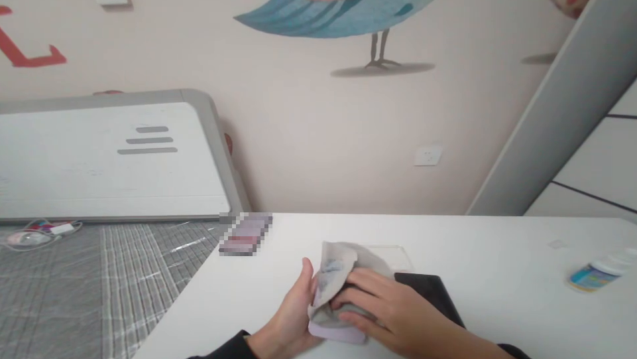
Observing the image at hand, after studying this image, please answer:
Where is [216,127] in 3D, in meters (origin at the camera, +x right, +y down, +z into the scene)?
(-0.316, -0.210, 0.647)

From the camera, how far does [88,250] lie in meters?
0.655

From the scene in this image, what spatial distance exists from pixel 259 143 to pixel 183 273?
0.679 metres

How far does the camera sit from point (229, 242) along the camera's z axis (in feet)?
1.412

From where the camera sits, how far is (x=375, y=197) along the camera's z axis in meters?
1.002

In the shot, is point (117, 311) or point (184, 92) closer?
point (117, 311)

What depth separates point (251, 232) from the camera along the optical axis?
1.510 ft

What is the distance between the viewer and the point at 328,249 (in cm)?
29.6

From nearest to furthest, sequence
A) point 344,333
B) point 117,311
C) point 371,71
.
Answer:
point 344,333, point 117,311, point 371,71

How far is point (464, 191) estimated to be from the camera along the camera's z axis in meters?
0.924

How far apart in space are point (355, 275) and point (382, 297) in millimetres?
39

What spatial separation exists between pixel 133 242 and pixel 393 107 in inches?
44.66

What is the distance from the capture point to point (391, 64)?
2.284ft

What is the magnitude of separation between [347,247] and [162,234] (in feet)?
2.592

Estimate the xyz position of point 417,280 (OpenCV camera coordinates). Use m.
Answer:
(0.164, 0.225, 0.343)

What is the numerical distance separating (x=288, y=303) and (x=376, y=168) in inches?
31.92

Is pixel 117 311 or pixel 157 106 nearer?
pixel 117 311

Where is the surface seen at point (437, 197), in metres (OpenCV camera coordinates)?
(0.511, 0.111, 0.949)

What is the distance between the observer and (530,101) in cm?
73.8

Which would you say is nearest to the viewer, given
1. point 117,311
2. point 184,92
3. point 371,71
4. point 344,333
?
point 344,333

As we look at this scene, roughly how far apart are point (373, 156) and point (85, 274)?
1.125 meters

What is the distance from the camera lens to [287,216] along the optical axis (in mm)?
538
